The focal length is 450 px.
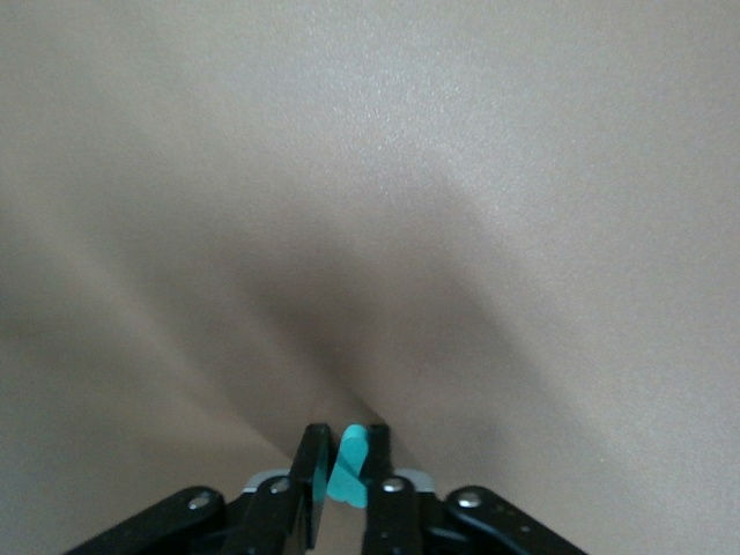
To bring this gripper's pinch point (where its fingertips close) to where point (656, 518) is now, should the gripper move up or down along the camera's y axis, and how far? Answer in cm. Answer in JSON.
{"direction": "down", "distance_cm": 2.2}

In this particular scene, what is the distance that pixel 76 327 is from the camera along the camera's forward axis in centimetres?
15.0

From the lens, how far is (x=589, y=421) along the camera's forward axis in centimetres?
15.3

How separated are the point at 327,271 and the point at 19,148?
0.340ft

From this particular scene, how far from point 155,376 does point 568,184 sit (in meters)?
0.149

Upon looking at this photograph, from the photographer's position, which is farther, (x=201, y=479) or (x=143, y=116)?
(x=201, y=479)

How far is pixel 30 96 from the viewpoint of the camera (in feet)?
0.446

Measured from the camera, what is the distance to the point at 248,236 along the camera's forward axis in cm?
14.3

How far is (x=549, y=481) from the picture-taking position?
157 millimetres

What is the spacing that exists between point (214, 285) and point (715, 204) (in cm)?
16.1

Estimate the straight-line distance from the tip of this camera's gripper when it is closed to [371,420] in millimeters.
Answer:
20

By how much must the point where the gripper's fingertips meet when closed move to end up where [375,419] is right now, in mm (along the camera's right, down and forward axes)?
(11, -15, -10)

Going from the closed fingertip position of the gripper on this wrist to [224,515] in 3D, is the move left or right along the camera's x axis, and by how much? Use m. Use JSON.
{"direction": "left", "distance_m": 0.027}

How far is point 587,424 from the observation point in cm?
15.3

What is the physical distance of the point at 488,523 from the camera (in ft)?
0.330

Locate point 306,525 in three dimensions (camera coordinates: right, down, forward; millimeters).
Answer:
(-19, 70, 128)

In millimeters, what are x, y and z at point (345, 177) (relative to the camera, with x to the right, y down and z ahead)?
(-9, -33, 139)

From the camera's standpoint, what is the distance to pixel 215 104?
13.6 centimetres

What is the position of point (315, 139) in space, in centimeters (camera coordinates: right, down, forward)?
(-1.8, -4.4, 13.7)

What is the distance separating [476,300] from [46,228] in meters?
0.141

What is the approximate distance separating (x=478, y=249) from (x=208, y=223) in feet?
0.283

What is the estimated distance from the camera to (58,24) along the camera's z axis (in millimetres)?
132
